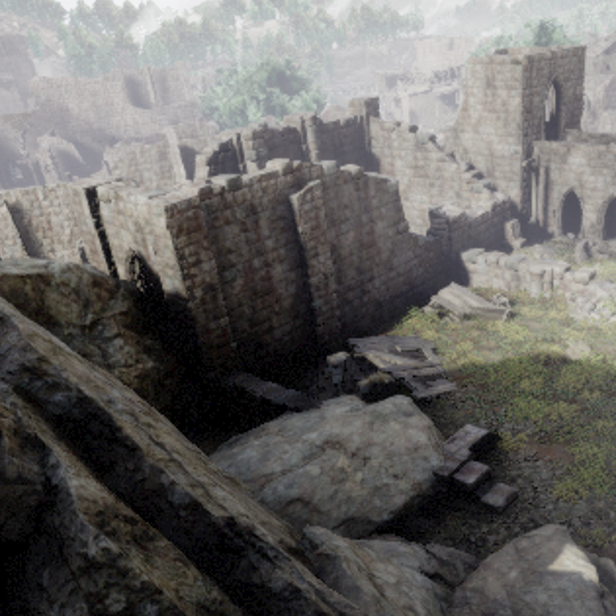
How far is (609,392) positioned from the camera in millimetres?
18671

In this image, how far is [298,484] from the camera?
50.4 feet

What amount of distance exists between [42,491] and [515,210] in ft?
117

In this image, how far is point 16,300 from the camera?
16896 millimetres

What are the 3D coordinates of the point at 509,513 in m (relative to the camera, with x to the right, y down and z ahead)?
(5.00, 5.08, 14.43)

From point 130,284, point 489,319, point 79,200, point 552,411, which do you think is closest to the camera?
point 552,411

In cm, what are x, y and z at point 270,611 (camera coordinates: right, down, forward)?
(-44, 363, 721)

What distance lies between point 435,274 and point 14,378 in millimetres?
22859

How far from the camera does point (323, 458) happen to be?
15920 millimetres

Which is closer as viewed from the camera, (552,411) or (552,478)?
(552,478)

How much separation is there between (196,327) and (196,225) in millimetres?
3235

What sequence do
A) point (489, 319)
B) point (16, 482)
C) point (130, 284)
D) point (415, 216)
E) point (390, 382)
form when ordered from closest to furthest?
point (16, 482), point (130, 284), point (390, 382), point (489, 319), point (415, 216)

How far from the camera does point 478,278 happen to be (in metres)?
30.3

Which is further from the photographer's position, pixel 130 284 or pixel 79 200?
pixel 79 200

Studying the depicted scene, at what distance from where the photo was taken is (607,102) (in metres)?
75.3

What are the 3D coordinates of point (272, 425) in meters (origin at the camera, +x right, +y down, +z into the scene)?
(-0.95, 3.50, 18.48)

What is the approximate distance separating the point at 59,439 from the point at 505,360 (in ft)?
50.8

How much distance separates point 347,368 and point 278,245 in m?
5.06

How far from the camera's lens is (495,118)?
3742cm

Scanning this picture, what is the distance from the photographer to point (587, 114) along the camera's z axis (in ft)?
248

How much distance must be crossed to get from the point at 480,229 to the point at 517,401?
15.3 m

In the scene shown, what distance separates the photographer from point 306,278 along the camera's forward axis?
2446cm
